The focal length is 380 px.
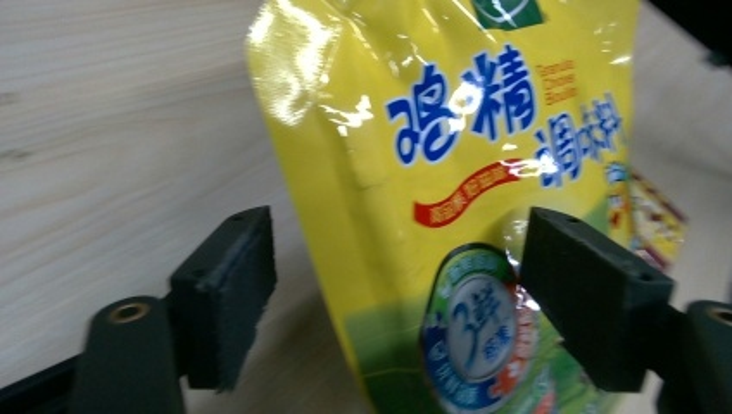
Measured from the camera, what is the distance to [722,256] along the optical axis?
0.252 metres

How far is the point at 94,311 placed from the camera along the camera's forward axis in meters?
0.117

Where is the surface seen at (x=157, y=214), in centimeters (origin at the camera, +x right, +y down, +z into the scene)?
(-7.7, 0.3, 13.8)

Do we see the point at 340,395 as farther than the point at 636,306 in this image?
Yes

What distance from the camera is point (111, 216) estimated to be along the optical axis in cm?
13.3

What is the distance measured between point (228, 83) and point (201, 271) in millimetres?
138

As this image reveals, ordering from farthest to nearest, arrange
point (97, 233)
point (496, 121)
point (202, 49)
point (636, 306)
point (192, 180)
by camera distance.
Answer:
point (202, 49)
point (192, 180)
point (97, 233)
point (496, 121)
point (636, 306)

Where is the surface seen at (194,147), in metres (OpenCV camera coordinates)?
(-0.072, -0.025, 0.157)

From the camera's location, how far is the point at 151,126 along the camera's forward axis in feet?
0.508

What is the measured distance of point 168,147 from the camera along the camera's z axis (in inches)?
6.02

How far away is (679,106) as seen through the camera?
348 mm

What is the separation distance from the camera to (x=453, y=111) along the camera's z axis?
98 millimetres

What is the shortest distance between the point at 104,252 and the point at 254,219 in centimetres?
7.4

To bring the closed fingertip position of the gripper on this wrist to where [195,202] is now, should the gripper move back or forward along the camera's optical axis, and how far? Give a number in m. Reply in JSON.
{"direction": "forward", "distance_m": 0.032}

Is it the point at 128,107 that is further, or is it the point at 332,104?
the point at 128,107

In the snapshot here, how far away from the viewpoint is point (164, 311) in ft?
0.215

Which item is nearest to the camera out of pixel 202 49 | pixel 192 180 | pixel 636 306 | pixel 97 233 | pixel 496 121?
pixel 636 306

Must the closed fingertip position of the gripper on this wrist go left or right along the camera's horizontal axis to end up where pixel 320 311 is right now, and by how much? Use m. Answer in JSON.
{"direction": "left", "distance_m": 0.027}

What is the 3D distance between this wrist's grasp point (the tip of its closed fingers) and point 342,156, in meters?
0.040

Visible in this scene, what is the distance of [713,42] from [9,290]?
697mm

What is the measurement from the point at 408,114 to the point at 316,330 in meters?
0.087

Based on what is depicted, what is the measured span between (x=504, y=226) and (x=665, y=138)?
31.4 centimetres

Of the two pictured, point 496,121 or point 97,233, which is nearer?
point 496,121

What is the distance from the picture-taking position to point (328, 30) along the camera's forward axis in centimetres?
7.1

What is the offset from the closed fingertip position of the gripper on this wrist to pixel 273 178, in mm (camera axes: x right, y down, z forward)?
(-50, -20, 50)

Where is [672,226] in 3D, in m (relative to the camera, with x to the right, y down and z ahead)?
(0.168, 0.011, 0.203)

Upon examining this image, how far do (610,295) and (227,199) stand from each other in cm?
13.2
